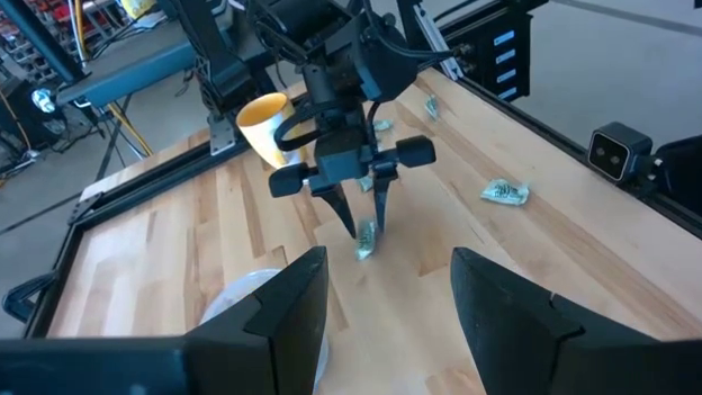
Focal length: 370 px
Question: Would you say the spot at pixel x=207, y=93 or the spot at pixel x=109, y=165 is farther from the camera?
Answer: spot at pixel x=109, y=165

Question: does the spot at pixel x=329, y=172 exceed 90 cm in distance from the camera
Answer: No

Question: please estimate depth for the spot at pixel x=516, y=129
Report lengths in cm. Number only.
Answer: 48.7

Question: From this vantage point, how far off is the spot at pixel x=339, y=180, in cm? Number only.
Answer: 35.1

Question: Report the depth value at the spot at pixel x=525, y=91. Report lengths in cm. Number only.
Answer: 80.7

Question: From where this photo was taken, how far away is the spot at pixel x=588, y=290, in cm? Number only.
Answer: 31.4

